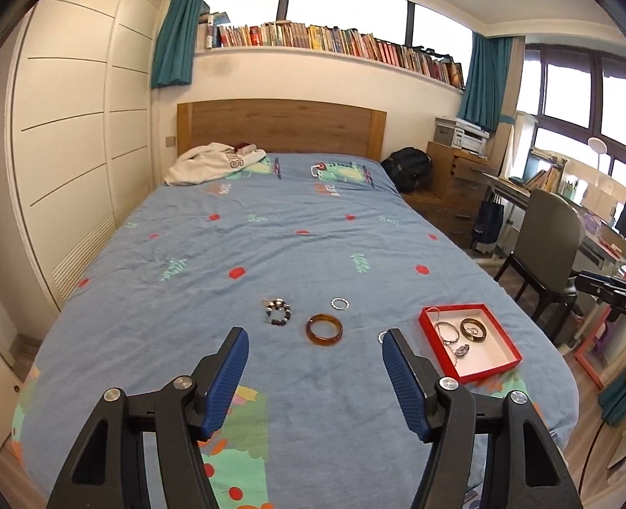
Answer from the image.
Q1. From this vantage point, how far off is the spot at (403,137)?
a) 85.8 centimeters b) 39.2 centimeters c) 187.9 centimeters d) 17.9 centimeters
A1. c

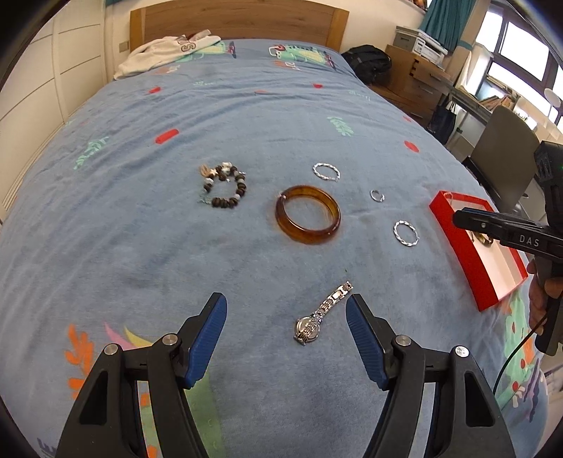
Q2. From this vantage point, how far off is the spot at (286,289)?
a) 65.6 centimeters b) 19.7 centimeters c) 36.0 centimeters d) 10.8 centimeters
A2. b

